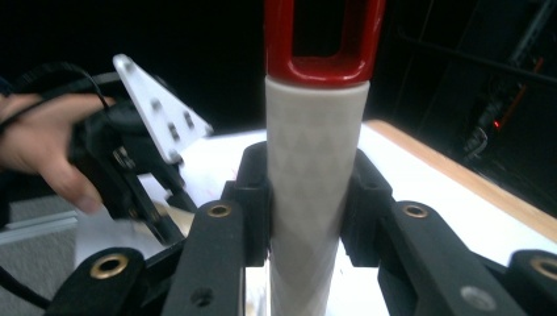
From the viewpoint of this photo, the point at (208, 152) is 425 millimeters away.
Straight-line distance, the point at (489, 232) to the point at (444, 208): 54 millimeters.
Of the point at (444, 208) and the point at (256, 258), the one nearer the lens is the point at (256, 258).
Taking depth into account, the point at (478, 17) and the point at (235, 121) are 1135 millimeters apart.
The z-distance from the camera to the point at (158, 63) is 1068 millimeters.
